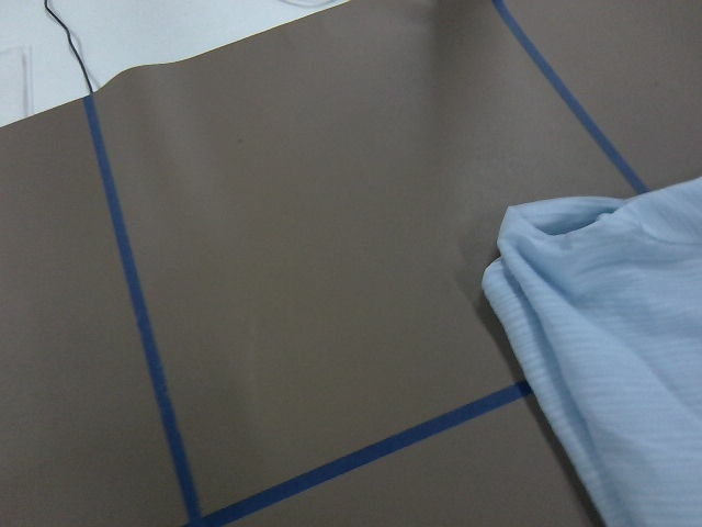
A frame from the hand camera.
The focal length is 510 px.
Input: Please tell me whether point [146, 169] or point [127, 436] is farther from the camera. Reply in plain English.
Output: That's point [146, 169].
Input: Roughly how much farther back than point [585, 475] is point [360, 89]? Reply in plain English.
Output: Point [360, 89] is 14.2 cm farther back.
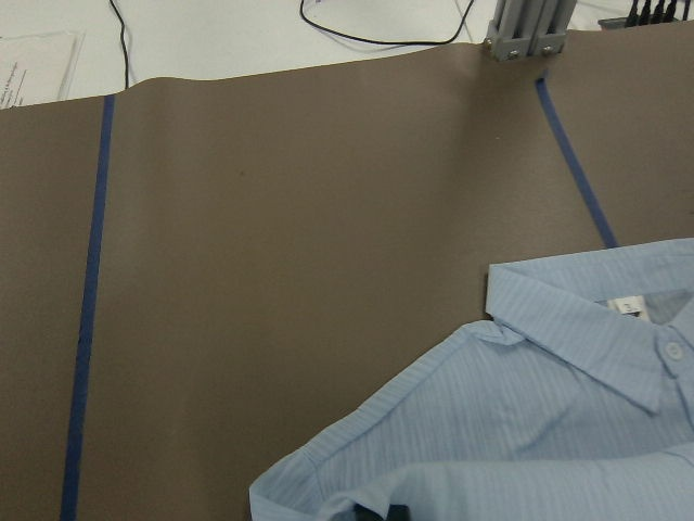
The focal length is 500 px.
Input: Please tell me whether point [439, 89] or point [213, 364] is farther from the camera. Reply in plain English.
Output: That's point [439, 89].
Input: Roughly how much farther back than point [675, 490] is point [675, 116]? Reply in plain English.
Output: Point [675, 116] is 19.8 cm farther back.
